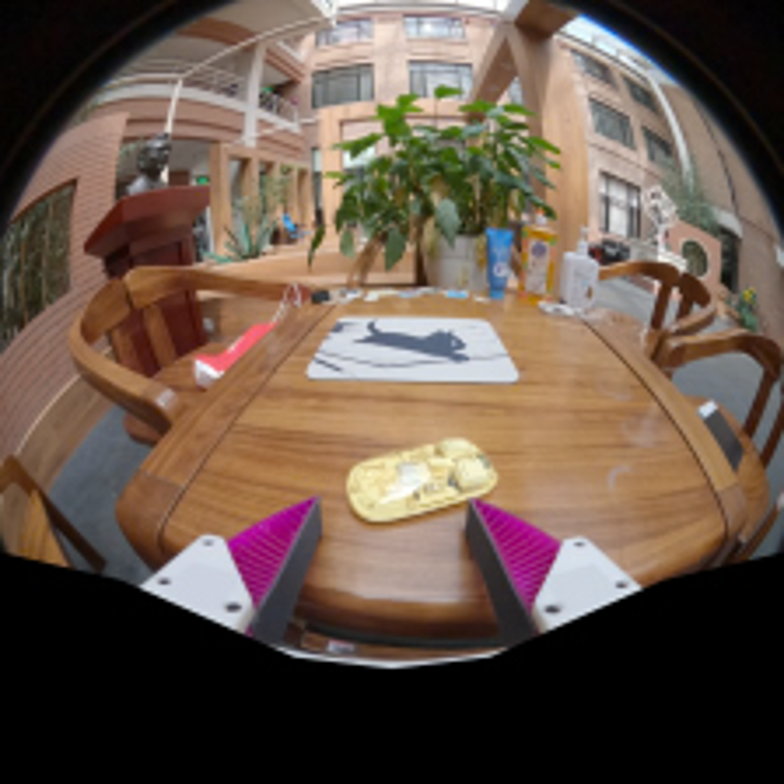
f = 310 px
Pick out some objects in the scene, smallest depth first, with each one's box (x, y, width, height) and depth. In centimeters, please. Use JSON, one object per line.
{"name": "white mouse pad", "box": [308, 318, 210, 67], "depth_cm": 42.2}
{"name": "white pump bottle", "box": [560, 228, 38, 84], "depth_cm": 55.9}
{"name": "blue tube", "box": [486, 228, 28, 73], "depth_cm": 56.9}
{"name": "orange bottle", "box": [518, 214, 38, 90], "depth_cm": 57.6}
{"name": "potted green plant", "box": [326, 94, 234, 190], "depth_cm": 86.0}

